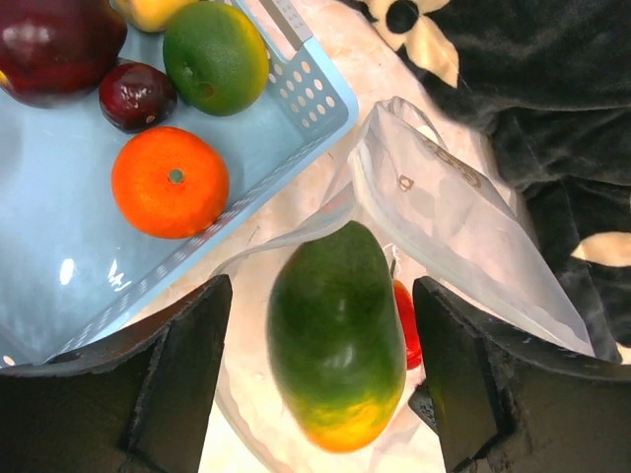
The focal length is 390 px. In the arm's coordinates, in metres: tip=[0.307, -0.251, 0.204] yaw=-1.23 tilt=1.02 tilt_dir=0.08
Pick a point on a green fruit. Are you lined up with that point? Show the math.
Green fruit: pixel (336, 344)
Where the gripper would land if lowered straight down: (323, 286)
Offset right in the picture: about -0.001 m
Offset up in the picture: about -0.020 m
Picture right, in the arm's axes = (cos(yaw), sin(yaw)) = (cos(-1.23), sin(-1.23)) = (0.334, -0.942)
Picture up, in the arm's axes = (-sin(yaw), cos(yaw)) = (0.942, 0.334)
Move = offset right * picture right + offset up * picture up = -0.001 * (0.334, -0.942) + (-0.020) * (0.942, 0.334) = (-0.019, -0.006) m
Target = tip + move = (0.307, -0.251) + (-0.019, -0.006) = (0.288, -0.257) m
Distance to move = sqrt((-0.019)^2 + (-0.006)^2) = 0.01992 m
Lined up (within 0.02 m)? 0.01992 < 0.02, so yes
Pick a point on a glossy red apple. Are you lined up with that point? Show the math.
Glossy red apple: pixel (136, 94)
Where the gripper would land if lowered straight down: (323, 286)
Offset right in the picture: about -0.079 m
Offset up in the picture: about 0.124 m
Picture right, in the arm's axes = (cos(yaw), sin(yaw)) = (cos(-1.23), sin(-1.23)) = (0.334, -0.942)
Picture up, in the arm's axes = (-sin(yaw), cos(yaw)) = (0.942, 0.334)
Move = offset right * picture right + offset up * picture up = -0.079 * (0.334, -0.942) + 0.124 * (0.942, 0.334) = (0.090, 0.116) m
Target = tip + move = (0.307, -0.251) + (0.090, 0.116) = (0.397, -0.135) m
Distance to move = sqrt(0.090^2 + 0.116^2) = 0.147 m
Lined up (within 0.02 m)? 0.147 >= 0.02, so no
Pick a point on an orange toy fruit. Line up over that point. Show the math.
Orange toy fruit: pixel (170, 177)
Where the gripper would land if lowered straight down: (323, 286)
Offset right in the picture: about -0.056 m
Offset up in the picture: about 0.067 m
Picture right, in the arm's axes = (cos(yaw), sin(yaw)) = (cos(-1.23), sin(-1.23)) = (0.334, -0.942)
Picture up, in the arm's axes = (-sin(yaw), cos(yaw)) = (0.942, 0.334)
Move = offset right * picture right + offset up * picture up = -0.056 * (0.334, -0.942) + 0.067 * (0.942, 0.334) = (0.044, 0.075) m
Target = tip + move = (0.307, -0.251) + (0.044, 0.075) = (0.351, -0.176) m
Distance to move = sqrt(0.044^2 + 0.075^2) = 0.087 m
Lined up to begin with (within 0.02 m)? 0.087 >= 0.02, so no
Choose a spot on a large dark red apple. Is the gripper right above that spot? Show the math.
Large dark red apple: pixel (60, 44)
Where the gripper would land if lowered straight down: (323, 286)
Offset right in the picture: about -0.119 m
Offset up in the picture: about 0.137 m
Picture right, in the arm's axes = (cos(yaw), sin(yaw)) = (cos(-1.23), sin(-1.23)) = (0.334, -0.942)
Picture up, in the arm's axes = (-sin(yaw), cos(yaw)) = (0.942, 0.334)
Move = offset right * picture right + offset up * picture up = -0.119 * (0.334, -0.942) + 0.137 * (0.942, 0.334) = (0.089, 0.158) m
Target = tip + move = (0.307, -0.251) + (0.089, 0.158) = (0.396, -0.093) m
Distance to move = sqrt(0.089^2 + 0.158^2) = 0.181 m
Lined up (within 0.02 m)? 0.181 >= 0.02, so no
